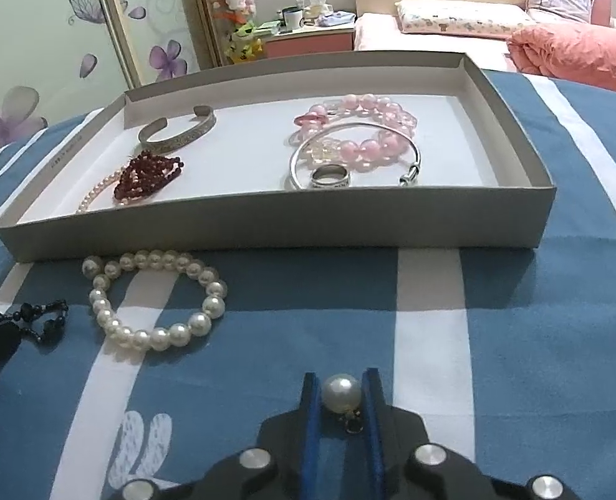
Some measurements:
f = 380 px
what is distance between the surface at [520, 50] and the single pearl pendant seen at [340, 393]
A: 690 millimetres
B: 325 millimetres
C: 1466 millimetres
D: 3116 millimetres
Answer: C: 1466 millimetres
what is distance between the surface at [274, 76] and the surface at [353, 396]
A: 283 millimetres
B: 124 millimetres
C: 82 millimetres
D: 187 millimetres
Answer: A: 283 millimetres
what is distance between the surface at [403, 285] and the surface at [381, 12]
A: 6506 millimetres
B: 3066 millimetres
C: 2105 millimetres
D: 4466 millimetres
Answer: C: 2105 millimetres
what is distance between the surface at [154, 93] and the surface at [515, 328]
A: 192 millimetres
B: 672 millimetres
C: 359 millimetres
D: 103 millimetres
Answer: C: 359 millimetres
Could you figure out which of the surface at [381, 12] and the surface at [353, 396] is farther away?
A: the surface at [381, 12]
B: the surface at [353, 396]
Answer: A: the surface at [381, 12]
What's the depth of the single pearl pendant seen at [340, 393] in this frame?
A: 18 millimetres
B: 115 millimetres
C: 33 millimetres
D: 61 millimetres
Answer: B: 115 millimetres
